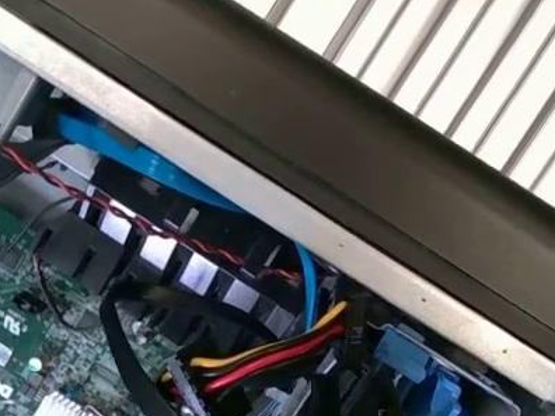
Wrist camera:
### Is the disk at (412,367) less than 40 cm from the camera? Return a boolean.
true

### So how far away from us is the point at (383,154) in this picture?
15.3 cm

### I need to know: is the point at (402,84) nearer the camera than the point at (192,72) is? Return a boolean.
false

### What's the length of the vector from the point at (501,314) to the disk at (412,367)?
3.2 cm

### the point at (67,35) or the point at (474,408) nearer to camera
the point at (67,35)

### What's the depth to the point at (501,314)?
15.3 cm

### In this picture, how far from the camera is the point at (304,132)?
15.5 cm

